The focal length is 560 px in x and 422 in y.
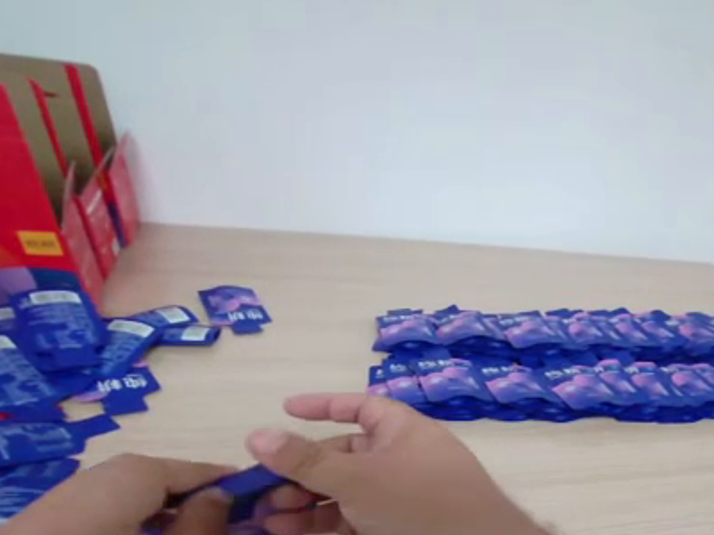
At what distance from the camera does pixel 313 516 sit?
245mm

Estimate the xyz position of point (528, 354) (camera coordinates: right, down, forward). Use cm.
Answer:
(18.9, 12.0, 60.3)

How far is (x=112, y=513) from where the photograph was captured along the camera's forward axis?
21.3 cm

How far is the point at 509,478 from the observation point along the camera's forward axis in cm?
39.0

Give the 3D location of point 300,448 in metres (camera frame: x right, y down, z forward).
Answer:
(-0.027, 0.101, 0.232)

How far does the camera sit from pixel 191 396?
1.715 feet

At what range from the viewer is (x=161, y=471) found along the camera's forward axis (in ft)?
0.77

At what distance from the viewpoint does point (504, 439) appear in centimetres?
46.1

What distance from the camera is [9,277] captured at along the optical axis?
0.64 m

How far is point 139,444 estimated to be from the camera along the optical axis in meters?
0.44

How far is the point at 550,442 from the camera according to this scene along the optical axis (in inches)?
17.87

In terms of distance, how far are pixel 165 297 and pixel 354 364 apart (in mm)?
279

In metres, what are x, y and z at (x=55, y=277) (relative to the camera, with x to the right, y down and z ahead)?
(-0.290, 0.024, 0.641)
